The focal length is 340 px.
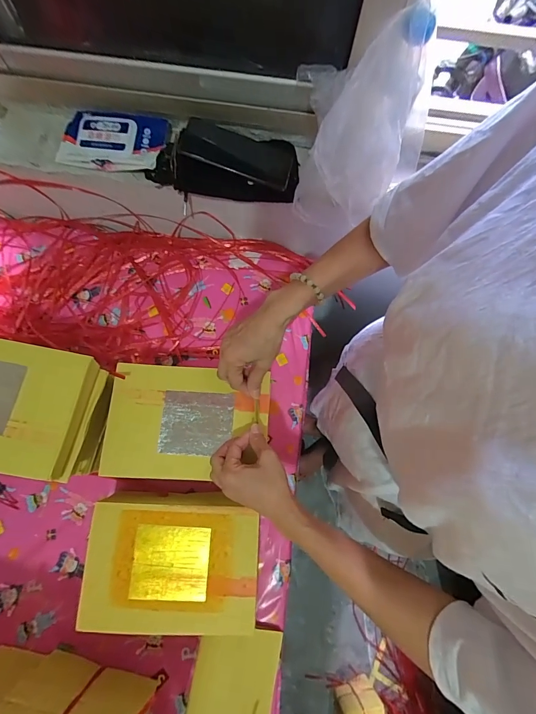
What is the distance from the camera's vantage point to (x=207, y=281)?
65.2 cm

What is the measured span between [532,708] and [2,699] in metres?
0.54

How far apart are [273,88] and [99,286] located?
0.45 meters

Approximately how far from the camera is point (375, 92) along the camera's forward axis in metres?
0.37

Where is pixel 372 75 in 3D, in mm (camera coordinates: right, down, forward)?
(111, -298, 358)

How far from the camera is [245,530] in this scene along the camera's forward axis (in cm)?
47.0

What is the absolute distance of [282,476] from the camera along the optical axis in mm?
399

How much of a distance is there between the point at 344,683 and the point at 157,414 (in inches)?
47.09

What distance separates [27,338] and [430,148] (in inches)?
28.47

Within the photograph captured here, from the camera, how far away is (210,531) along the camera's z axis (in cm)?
47.2

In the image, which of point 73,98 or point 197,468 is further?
point 73,98

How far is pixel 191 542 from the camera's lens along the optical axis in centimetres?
46.7

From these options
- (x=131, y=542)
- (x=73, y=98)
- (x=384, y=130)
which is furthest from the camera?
(x=73, y=98)

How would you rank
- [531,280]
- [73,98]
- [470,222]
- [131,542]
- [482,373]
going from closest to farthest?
[531,280]
[482,373]
[470,222]
[131,542]
[73,98]

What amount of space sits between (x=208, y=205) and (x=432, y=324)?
0.47 metres

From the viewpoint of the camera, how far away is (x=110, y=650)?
491 millimetres

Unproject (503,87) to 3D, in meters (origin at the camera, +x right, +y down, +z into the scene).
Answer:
(0.788, -0.900, 1.131)

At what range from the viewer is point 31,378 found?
43.7 centimetres

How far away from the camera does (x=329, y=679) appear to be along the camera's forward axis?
1.09 meters

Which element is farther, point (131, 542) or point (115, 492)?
point (115, 492)

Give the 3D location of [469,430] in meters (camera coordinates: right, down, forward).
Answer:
(0.132, 0.048, 0.222)

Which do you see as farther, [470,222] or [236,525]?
[236,525]

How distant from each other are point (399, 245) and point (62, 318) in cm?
58.5
